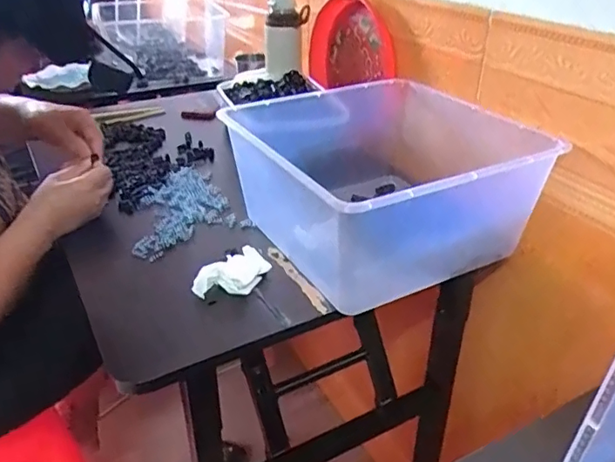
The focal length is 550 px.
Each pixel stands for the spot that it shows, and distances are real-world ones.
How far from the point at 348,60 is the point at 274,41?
13.1 cm

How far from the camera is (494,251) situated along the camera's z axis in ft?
2.053

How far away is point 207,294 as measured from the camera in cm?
57.1

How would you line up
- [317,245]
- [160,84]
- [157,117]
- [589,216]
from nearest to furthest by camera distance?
[317,245], [589,216], [157,117], [160,84]

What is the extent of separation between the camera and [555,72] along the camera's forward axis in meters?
0.574

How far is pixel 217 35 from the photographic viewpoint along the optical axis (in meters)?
1.187

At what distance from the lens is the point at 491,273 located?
0.746 m

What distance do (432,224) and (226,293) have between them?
0.737 feet

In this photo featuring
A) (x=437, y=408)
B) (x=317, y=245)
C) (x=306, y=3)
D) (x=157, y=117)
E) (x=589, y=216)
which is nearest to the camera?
(x=317, y=245)

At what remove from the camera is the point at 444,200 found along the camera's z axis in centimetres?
50.9

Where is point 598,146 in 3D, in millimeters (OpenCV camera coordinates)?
(300, -88, 564)

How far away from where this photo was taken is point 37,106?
0.734 metres

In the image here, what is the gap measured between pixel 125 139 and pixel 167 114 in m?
0.178

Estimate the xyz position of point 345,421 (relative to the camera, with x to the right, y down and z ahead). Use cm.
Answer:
(4.9, 24.8, 71.2)

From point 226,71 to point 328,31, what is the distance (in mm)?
419

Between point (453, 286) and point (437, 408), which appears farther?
point (437, 408)

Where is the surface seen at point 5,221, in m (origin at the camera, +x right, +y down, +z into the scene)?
(-0.350, -0.011, 0.633)

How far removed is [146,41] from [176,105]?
331 mm

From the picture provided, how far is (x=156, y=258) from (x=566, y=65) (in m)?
0.500

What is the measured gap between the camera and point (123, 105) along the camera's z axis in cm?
101.1

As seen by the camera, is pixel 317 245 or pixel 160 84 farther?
pixel 160 84

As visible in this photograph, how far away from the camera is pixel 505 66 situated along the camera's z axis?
0.633 metres
